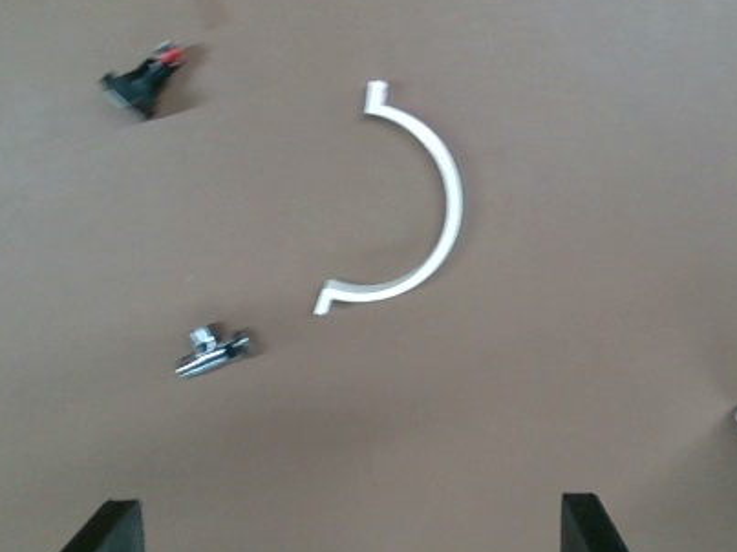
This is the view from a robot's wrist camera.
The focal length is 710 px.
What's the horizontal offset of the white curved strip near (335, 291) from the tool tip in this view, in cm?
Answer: Approximately 4 cm to the left.
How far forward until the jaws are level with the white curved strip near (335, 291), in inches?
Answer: That'd be 17 in.
